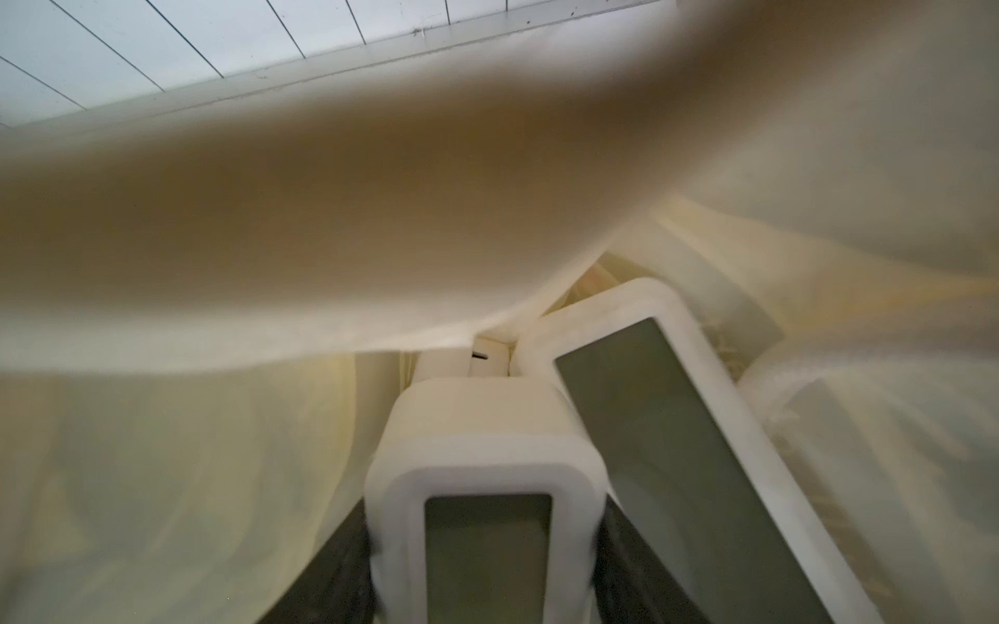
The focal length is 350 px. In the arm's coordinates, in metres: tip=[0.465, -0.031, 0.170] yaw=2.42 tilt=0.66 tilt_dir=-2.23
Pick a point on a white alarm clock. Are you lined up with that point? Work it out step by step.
White alarm clock: pixel (481, 447)
Going straight down, the gripper lands at: (498, 434)
Offset right in the picture: about -0.002 m
Offset up in the picture: about 0.019 m (measured parallel to the ground, though from here the point appears below the landing spot)
Picture right, in the arm's axes = (cos(yaw), sin(yaw)) = (cos(2.42), sin(2.42)) = (-0.751, 0.661)
Picture up, in the arm's axes = (-sin(yaw), cos(yaw)) = (-0.661, -0.751)
Move = offset right * picture right + offset up * picture up = -0.002 * (-0.751, 0.661) + 0.019 * (-0.661, -0.751) = (-0.011, -0.016) m
Target = tip + move = (0.465, -0.031) + (-0.011, -0.016) = (0.454, -0.047) m
Distance to move = sqrt((-0.011)^2 + (-0.016)^2) = 0.019 m
Lined up (within 0.02 m)? 0.019 < 0.02, so yes
